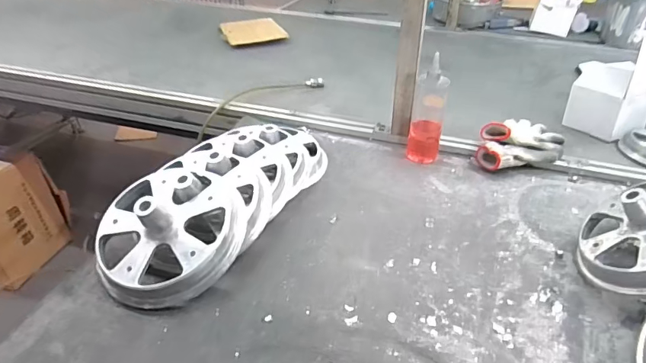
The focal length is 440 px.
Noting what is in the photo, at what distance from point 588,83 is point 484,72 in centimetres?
32.9

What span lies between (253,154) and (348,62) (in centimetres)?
69.1

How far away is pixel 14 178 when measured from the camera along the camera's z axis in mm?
1401

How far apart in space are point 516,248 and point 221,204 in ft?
1.45

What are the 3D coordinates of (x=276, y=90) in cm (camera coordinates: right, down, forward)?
(-11.3, -22.2, 107.8)

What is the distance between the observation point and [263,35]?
139.3 cm

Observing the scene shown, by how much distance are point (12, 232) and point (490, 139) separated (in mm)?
1450

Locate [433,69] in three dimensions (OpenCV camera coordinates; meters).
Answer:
(0.195, -0.196, 0.760)

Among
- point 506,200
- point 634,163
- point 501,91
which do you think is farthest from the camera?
point 501,91

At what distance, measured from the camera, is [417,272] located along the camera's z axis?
24.31 inches

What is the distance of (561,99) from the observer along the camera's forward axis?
3.441 ft

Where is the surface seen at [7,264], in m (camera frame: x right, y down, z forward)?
(-0.993, 0.262, 1.432)

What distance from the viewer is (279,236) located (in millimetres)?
681

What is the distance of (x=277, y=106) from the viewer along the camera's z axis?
3.324ft

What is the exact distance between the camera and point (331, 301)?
57.6 cm

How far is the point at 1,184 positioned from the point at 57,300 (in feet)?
3.35

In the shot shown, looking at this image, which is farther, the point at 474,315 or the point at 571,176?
the point at 571,176

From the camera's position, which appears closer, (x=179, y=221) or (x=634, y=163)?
(x=179, y=221)

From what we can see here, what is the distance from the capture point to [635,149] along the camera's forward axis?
32.72 inches

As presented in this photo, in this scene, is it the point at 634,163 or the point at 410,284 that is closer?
the point at 410,284

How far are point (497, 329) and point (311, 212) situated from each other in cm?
33.3

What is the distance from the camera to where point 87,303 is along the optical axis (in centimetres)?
57.9

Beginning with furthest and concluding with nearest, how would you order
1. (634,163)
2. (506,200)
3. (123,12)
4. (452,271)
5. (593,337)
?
(123,12) → (634,163) → (506,200) → (452,271) → (593,337)
